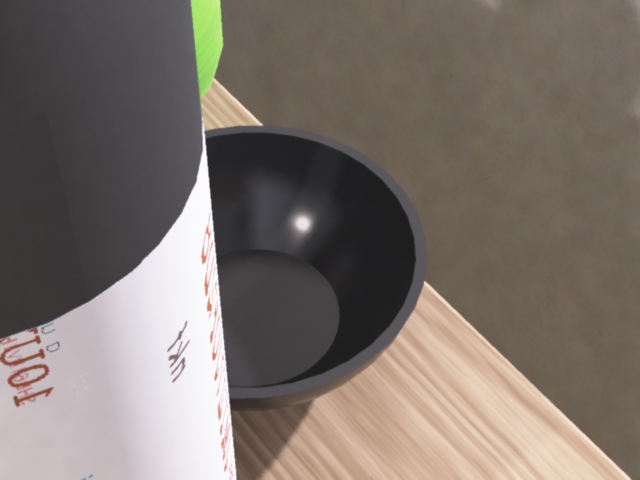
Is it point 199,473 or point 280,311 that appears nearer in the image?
point 199,473

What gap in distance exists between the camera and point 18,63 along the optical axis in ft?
0.452

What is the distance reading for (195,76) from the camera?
176 millimetres

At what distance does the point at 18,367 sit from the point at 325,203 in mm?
196

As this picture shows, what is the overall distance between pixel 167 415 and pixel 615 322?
2.185 ft

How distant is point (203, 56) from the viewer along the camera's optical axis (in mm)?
366

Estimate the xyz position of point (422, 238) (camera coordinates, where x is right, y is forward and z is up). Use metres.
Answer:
(0.027, 0.330, 0.000)

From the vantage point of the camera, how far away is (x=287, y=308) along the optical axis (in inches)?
13.82

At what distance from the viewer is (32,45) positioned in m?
0.138

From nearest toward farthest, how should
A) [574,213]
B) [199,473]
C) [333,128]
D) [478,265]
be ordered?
[199,473]
[574,213]
[478,265]
[333,128]

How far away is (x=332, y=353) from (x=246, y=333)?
1.00 inches

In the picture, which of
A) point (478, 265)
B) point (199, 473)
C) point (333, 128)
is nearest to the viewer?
point (199, 473)

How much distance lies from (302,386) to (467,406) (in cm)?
5.8

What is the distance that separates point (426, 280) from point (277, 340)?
690mm

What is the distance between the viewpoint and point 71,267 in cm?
16.2

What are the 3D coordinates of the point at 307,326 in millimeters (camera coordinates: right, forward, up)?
(-4, 347, -24)

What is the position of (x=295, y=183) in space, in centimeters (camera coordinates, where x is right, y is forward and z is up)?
(-0.7, 36.2, 1.7)

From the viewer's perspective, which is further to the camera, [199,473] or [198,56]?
[198,56]

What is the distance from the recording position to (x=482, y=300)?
0.965 meters

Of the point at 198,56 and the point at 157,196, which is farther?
the point at 198,56

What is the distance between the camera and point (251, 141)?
35.7 cm

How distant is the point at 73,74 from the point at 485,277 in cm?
81.8

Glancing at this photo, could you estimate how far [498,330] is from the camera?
0.967 meters
